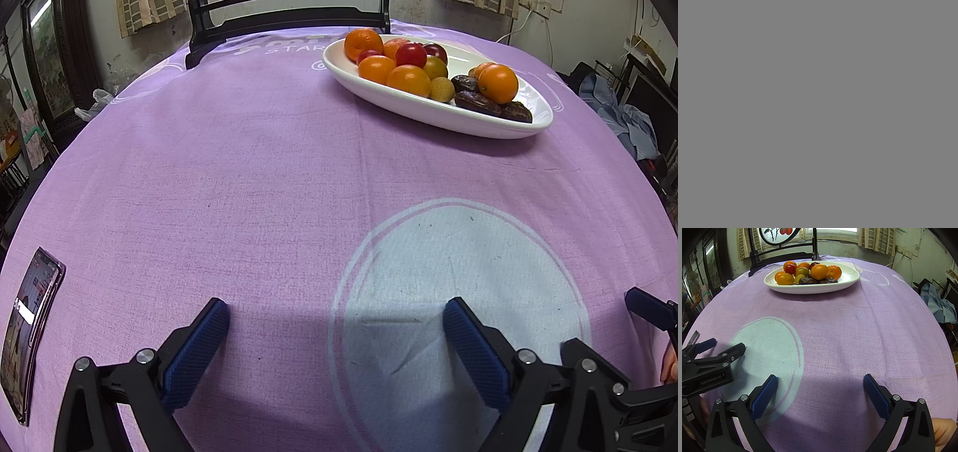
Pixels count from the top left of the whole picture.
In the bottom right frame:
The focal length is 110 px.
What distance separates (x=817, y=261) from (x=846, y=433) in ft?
1.500

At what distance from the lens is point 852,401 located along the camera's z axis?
0.097 m

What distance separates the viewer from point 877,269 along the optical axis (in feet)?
1.079

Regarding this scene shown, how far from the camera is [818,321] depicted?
6.35 inches

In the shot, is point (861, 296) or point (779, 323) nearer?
point (779, 323)

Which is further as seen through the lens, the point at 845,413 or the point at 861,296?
the point at 861,296

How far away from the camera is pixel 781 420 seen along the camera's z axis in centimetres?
8.6

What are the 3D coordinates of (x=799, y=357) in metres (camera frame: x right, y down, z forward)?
(-0.026, 0.015, 0.127)

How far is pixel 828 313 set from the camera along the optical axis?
17.3 centimetres

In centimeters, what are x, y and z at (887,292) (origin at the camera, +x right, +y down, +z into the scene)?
(18.2, -14.4, 21.8)

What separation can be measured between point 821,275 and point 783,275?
0.292ft

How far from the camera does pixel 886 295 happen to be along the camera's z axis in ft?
0.684

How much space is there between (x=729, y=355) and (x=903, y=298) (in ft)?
1.299

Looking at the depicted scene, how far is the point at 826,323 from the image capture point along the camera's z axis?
0.520ft

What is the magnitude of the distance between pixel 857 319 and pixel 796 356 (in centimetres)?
11.2

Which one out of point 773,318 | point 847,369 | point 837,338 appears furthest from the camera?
point 773,318

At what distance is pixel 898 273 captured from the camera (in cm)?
35.9
